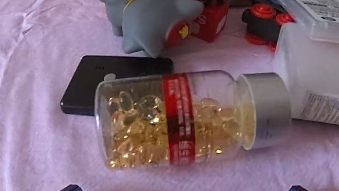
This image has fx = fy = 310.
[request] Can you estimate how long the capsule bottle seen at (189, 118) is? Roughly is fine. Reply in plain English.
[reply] 4 inches end to end.
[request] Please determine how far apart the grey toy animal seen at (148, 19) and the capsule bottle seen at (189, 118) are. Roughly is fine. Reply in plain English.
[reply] ~4 inches
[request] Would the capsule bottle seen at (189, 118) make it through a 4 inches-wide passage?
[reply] yes
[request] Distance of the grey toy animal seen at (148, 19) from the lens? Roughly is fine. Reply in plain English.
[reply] It's roughly 8 inches from the lens.
